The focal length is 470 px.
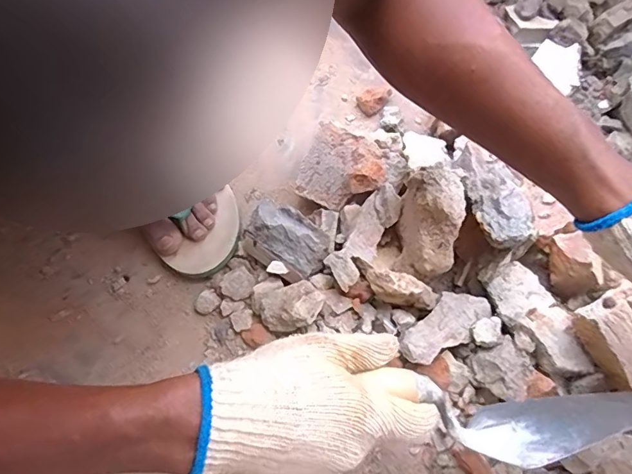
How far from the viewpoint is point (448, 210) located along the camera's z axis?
0.448m

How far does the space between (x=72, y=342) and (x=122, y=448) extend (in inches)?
11.24

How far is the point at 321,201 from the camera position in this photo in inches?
21.15

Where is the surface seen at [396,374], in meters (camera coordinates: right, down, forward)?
(0.056, 0.097, 0.331)

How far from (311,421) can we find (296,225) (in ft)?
0.796

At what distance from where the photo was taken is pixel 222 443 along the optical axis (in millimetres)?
264

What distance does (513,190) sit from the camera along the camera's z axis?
0.461 metres

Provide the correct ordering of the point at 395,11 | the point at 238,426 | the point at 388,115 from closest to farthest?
the point at 238,426, the point at 395,11, the point at 388,115

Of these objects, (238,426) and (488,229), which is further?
(488,229)

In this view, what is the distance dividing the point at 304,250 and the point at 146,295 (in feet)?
0.620

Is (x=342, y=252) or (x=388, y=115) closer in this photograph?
(x=342, y=252)

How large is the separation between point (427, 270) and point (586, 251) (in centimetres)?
15.6

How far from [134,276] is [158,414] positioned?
29.7 centimetres

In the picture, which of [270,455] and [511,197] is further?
[511,197]

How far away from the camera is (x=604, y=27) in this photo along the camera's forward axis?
59.3 centimetres

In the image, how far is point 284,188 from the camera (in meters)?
0.563

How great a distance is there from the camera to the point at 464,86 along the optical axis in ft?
1.086

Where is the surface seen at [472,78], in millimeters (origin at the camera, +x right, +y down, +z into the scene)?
(106, -108, 325)

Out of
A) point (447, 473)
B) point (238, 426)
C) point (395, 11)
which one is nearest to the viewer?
point (238, 426)

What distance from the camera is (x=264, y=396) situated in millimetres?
275

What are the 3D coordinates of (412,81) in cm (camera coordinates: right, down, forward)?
(7.3, -11.9, 36.3)

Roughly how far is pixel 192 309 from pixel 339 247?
0.178 m

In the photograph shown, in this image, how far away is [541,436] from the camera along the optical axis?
0.323 metres
